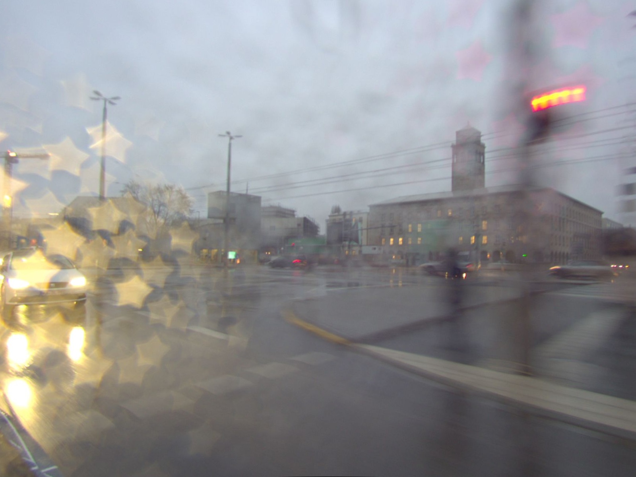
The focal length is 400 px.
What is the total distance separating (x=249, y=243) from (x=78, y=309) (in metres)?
70.0

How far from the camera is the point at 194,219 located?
47059 mm

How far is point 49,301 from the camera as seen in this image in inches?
427

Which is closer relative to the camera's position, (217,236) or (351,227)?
(351,227)

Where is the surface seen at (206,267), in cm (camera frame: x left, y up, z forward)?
(1163, -293, 4193)

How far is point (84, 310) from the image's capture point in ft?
33.8

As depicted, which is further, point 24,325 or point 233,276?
point 233,276

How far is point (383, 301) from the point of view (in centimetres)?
1054

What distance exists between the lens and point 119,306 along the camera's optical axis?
11227 mm

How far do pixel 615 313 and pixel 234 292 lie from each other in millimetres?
36562

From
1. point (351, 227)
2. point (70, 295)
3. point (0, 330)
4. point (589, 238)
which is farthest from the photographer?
point (351, 227)

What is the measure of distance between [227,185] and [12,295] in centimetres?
3457

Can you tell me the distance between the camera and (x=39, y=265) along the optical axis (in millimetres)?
10814

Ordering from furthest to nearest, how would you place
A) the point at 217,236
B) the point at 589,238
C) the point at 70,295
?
the point at 217,236
the point at 70,295
the point at 589,238

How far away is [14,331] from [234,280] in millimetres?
29223

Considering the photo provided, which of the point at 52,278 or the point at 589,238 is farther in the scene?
the point at 52,278

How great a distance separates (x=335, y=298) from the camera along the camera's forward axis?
1142cm

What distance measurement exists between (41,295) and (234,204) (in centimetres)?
6838

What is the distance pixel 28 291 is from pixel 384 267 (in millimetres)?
57052

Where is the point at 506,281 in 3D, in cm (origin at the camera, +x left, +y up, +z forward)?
(-1008, -224, 2093)

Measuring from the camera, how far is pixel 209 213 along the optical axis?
78.5 metres

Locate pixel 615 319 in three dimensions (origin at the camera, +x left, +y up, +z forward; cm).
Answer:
(-404, -107, 526)

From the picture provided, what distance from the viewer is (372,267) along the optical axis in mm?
64644
